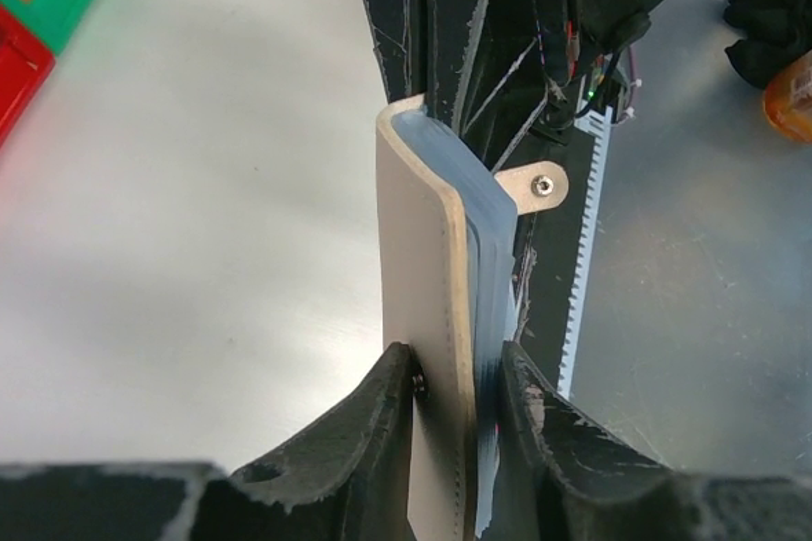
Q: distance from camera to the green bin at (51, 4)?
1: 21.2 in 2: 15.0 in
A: 2: 15.0 in
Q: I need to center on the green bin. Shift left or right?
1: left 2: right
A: 1: left
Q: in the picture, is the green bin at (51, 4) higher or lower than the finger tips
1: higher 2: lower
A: 1: higher
